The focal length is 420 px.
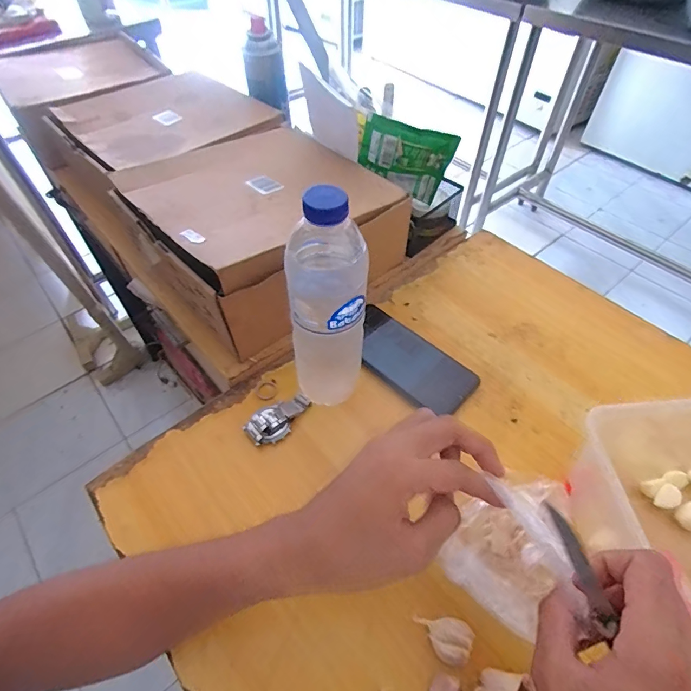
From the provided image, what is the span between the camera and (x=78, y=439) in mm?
1208

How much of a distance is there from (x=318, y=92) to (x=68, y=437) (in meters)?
1.195

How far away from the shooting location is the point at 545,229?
1776 mm

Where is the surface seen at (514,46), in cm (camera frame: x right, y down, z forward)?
(49.3, -87.1, 122.7)

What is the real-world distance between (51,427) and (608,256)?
208.3 centimetres

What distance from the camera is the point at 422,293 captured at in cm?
54.2

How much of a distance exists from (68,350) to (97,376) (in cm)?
17.9

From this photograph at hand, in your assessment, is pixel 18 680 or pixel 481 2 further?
pixel 481 2

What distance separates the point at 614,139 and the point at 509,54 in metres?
1.202

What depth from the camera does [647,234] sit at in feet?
5.826

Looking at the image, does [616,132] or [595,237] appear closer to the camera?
[595,237]

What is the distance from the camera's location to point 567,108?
1.561 meters

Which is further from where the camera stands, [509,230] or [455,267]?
[509,230]

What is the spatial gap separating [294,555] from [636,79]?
2.515 meters

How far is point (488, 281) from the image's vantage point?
55.7 centimetres

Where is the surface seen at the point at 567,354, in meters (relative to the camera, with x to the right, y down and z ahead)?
(0.252, 0.011, 0.479)

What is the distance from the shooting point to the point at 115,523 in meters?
0.365

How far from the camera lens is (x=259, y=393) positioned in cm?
44.7

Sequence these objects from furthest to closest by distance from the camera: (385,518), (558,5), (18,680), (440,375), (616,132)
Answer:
1. (616,132)
2. (558,5)
3. (440,375)
4. (18,680)
5. (385,518)

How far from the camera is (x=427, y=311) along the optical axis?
0.523 meters

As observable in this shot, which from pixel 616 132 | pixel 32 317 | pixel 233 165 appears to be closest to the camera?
pixel 233 165

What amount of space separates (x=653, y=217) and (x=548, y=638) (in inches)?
84.17

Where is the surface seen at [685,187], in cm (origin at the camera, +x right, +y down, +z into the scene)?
(156.8, -72.8, 194.4)
